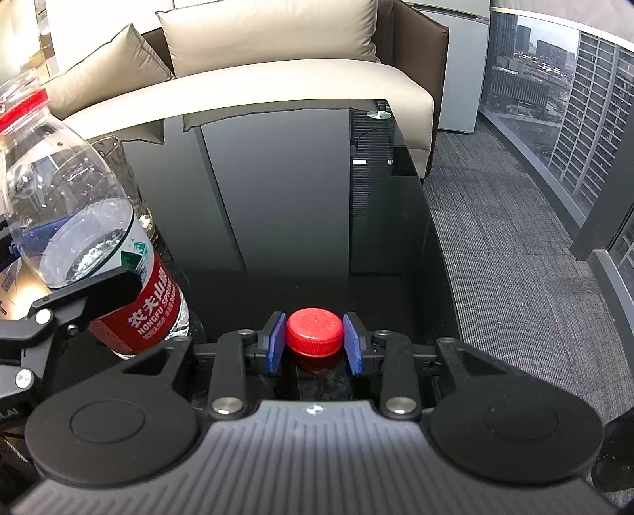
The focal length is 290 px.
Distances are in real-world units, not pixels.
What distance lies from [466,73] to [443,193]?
784 mm

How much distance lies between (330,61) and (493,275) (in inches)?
38.60

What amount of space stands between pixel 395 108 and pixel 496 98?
3.729 ft

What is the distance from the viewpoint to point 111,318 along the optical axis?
113mm

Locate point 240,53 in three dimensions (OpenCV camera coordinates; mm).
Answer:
(-327, -864, 1065)

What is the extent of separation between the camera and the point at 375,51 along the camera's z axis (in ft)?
3.686

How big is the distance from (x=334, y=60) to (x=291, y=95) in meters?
0.486

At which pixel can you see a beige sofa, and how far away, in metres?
(277, 79), 0.831 metres

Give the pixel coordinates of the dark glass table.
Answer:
(277,198)

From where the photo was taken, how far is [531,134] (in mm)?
1070

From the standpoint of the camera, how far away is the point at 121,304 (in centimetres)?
10.8

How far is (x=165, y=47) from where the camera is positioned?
3.624ft

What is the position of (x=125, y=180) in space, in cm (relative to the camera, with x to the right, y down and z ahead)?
(-17.0, -6.2, 22.0)

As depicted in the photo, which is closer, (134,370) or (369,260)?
(134,370)

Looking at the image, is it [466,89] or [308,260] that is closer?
[308,260]

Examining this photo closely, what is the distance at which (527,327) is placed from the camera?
25.24 inches

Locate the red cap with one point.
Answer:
(315, 330)

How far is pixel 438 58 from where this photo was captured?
1.971 ft

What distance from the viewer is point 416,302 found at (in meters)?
0.196

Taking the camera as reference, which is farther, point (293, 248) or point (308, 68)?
point (308, 68)
